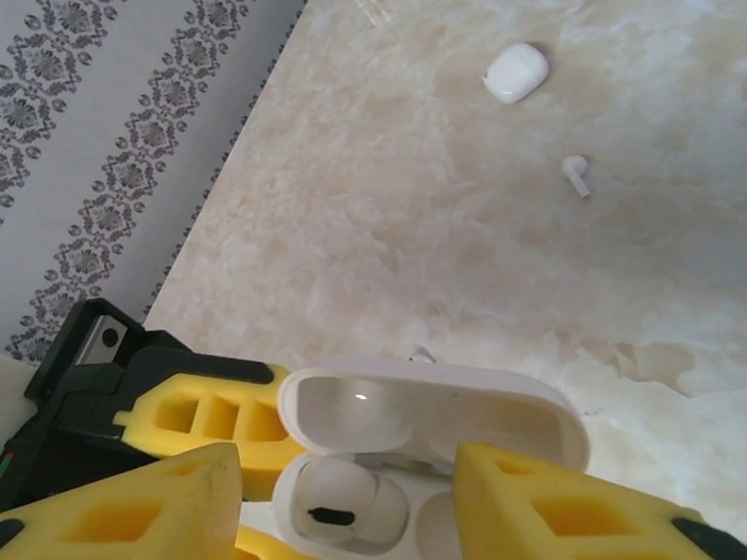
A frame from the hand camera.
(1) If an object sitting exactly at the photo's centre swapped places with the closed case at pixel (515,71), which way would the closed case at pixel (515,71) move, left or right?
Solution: Left
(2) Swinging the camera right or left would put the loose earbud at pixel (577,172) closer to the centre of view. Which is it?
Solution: Right
